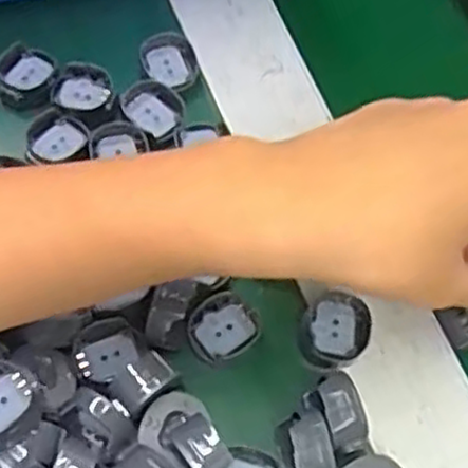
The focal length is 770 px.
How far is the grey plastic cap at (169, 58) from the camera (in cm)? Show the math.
Opposite edges: (139, 60), (197, 60)
Physical span ≈ 2.6 cm
Apparent span = 197 - 139 = 58 px
Depth = focal length * physical span / apparent span = 770 * 2.6 / 58 = 34.5 cm
